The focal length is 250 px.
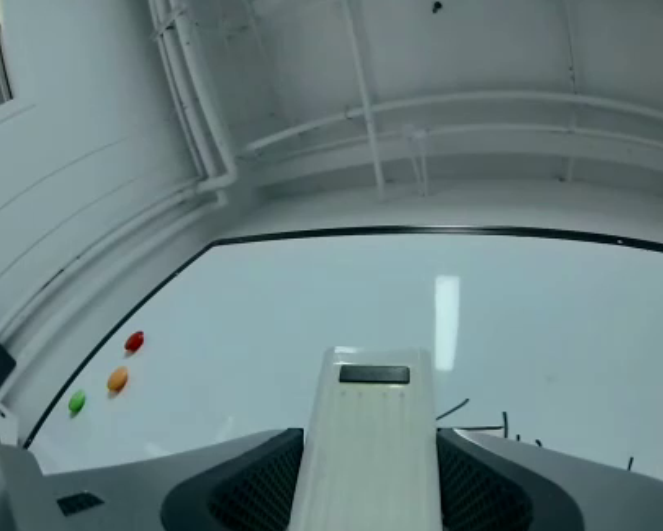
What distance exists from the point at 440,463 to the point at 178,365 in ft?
0.770

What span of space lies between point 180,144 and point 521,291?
241.9 centimetres

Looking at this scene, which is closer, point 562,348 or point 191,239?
point 562,348

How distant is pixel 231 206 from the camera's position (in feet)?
7.763

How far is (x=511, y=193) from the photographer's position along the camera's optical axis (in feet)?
4.440

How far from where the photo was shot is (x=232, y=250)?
424 mm

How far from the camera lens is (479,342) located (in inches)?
5.31

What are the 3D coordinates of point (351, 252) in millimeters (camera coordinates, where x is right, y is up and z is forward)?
(23, 15, 289)

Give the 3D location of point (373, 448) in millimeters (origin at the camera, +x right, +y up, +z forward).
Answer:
(13, -66, 74)

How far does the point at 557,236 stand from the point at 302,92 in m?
2.444

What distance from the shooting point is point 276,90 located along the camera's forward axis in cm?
214.1

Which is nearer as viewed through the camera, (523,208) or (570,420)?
(570,420)

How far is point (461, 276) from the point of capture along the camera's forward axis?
195mm

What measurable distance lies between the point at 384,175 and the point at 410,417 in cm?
213.2

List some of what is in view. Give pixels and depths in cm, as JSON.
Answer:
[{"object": "eraser", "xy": [368, 487], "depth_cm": 6.2}]

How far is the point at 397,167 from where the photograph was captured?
1.931 meters

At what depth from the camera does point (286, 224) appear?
1.838 meters

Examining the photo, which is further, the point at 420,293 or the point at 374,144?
the point at 374,144
